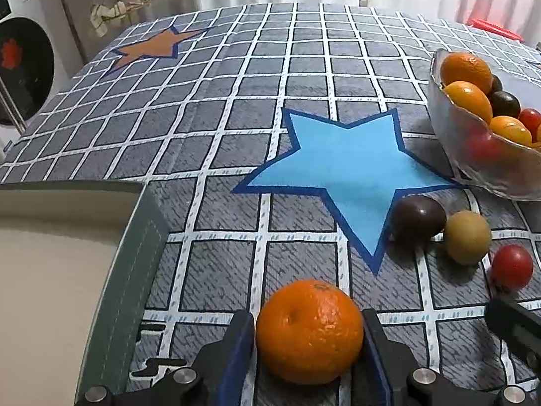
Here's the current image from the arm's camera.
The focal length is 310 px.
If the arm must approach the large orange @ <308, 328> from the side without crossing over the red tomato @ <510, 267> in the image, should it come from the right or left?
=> Left.
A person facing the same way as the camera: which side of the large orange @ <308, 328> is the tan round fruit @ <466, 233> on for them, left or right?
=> Right.
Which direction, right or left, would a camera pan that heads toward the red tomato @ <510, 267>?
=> Right.
